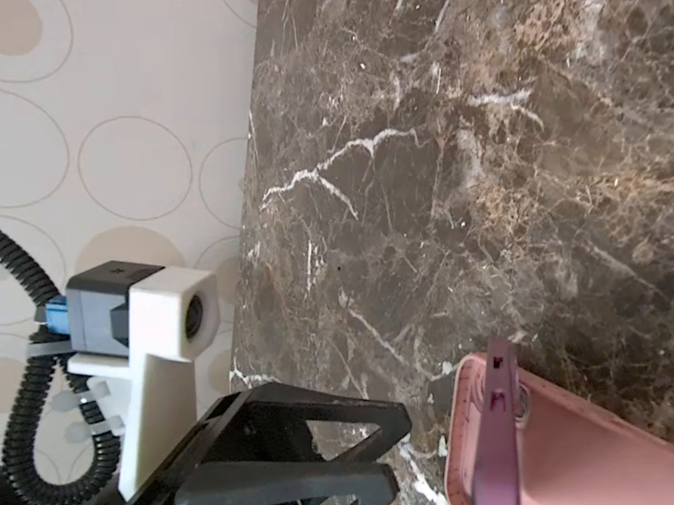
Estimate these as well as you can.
Question: Compare pixel (620, 399) with pixel (559, 364): which one is closer to the camera?
a) pixel (559, 364) b) pixel (620, 399)
Answer: b

Question: Pixel (359, 384) and pixel (409, 281): which is further from the camera?
a) pixel (409, 281) b) pixel (359, 384)
Answer: b

Question: So is pixel (544, 369) further from the camera than 50 cm, would you say?
a) Yes b) No
Answer: b

Question: Can you tell if pixel (144, 302) is more than 51 cm away from the camera?
a) No b) Yes
Answer: a

Question: Estimate depth: pixel (347, 93).
a) 79.4 cm b) 21.1 cm c) 41.0 cm d) 10.9 cm
Answer: c

Question: Estimate the real-world distance between pixel (620, 399) and pixel (559, 364).
a) 1.8 cm b) 5.7 cm c) 1.0 cm d) 3.2 cm
Answer: d

